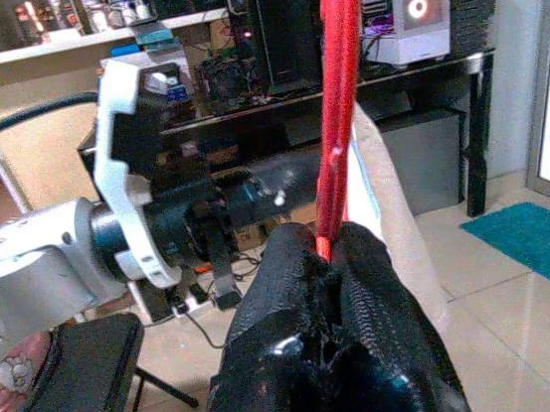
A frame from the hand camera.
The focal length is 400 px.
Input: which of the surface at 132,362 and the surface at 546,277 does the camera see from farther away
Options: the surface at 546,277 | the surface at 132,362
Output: the surface at 546,277
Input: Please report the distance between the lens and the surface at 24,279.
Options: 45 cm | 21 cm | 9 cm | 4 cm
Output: 21 cm
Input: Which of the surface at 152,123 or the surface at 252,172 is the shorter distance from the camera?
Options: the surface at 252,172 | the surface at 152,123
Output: the surface at 152,123
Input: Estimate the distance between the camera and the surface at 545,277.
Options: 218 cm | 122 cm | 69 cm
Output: 122 cm
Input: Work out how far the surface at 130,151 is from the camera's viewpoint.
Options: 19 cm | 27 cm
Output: 19 cm
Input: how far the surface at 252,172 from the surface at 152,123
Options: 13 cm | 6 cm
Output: 6 cm
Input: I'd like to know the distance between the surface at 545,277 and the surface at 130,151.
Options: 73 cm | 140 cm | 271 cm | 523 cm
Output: 140 cm
